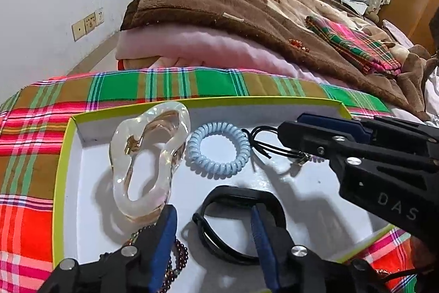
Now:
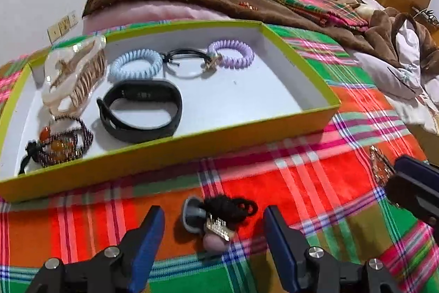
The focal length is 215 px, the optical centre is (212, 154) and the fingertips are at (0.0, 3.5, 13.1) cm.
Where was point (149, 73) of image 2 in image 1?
[239, 165]
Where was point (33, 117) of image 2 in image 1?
[88, 197]
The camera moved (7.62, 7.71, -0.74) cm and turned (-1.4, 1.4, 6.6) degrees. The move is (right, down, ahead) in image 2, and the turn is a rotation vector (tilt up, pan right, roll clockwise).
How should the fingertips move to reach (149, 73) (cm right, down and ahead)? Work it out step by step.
In image 1: (239, 165)
Lens distortion: too large to triangulate
Depth by eye ≈ 18.2 cm
Right of the camera ≈ -5.8 cm
Down from the camera ≈ -7.4 cm
From the fingertips = (right, down, depth) - fingertips = (-5.8, -7.4, 18.2) - (0.0, 3.5, 13.1) = (-5.8, -10.9, 5.1) cm
Would the fingertips close on that exact spot? no
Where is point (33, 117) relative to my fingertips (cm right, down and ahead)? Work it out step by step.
In image 1: (88, 197)
Lens distortion: too large to triangulate
Depth by eye ≈ 15.1 cm
Right of the camera ≈ -17.1 cm
Down from the camera ≈ -3.5 cm
From the fingertips = (right, down, depth) - fingertips = (-17.1, -3.5, 15.1) - (0.0, 3.5, 13.1) = (-17.1, -7.0, 2.0) cm
Would the fingertips close on that exact spot? no
